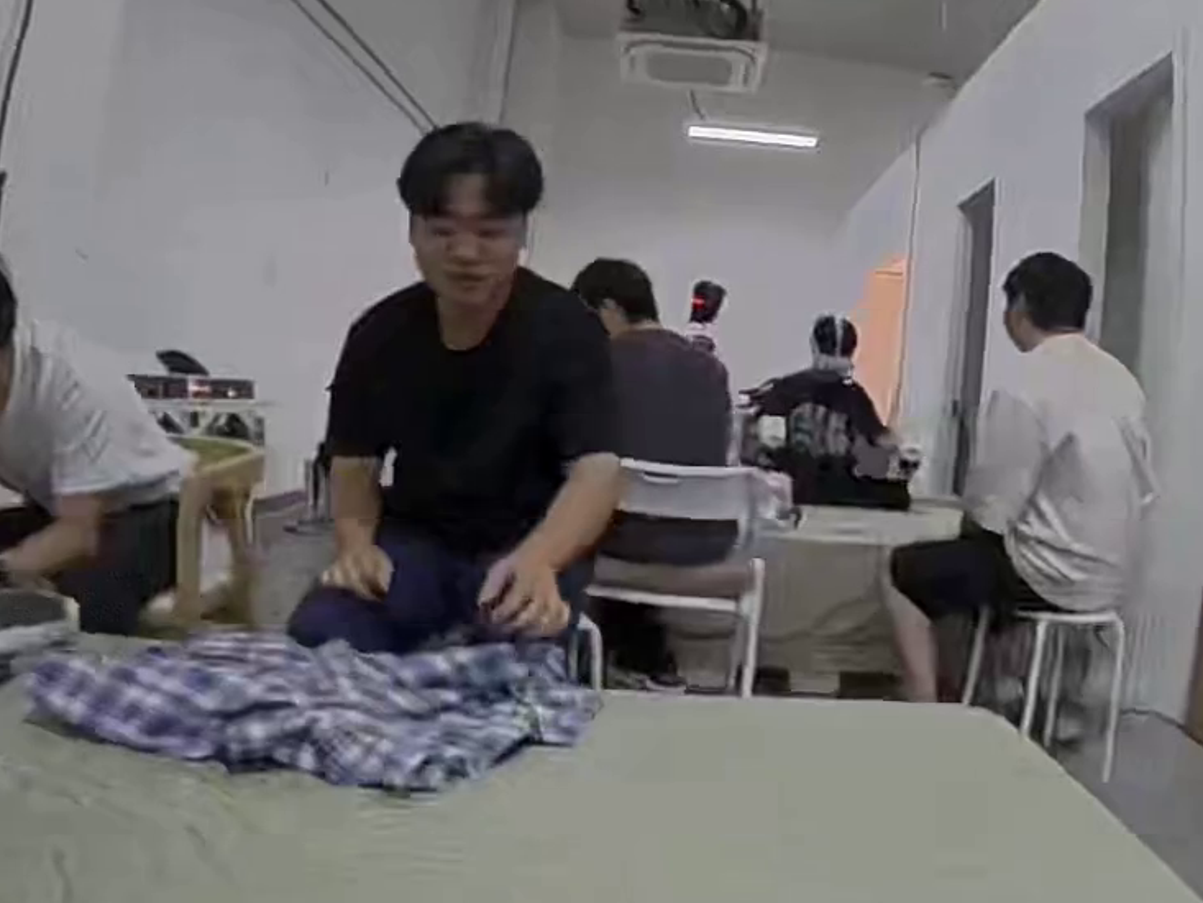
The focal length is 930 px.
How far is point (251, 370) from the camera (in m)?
5.03
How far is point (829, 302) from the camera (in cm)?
866.9
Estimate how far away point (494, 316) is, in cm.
136.3
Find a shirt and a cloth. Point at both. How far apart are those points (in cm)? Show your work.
Shirt: at (489, 427), depth ≈ 140.9 cm
Cloth: at (250, 698), depth ≈ 84.6 cm
Difference across the image ≈ 34.0 cm
Depth difference = 140.9 - 84.6 = 56.3 cm
Total distance = √(difference across the image² + depth difference²) = √(34.0² + 56.3²) = 65.8 cm
